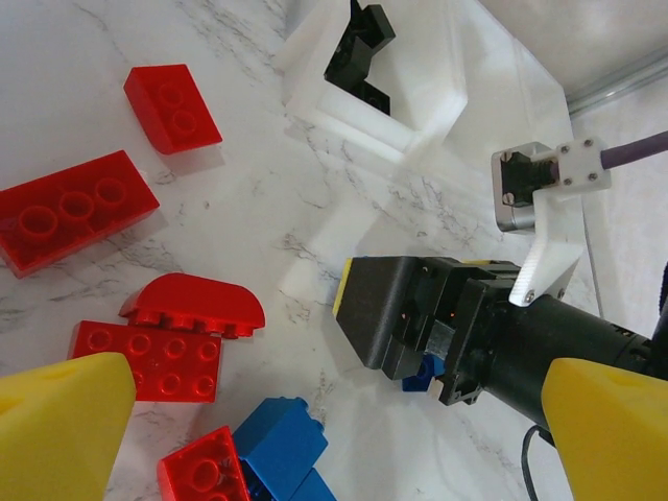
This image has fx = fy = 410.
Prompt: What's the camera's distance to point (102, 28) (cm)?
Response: 22.7 cm.

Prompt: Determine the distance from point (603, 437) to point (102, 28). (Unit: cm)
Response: 28.4 cm.

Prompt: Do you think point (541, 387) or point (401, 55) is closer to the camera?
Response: Point (541, 387).

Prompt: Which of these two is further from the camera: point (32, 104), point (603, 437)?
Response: Point (32, 104).

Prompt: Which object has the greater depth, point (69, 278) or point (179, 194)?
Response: Point (179, 194).

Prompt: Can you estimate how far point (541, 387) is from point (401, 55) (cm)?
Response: 29.8 cm.

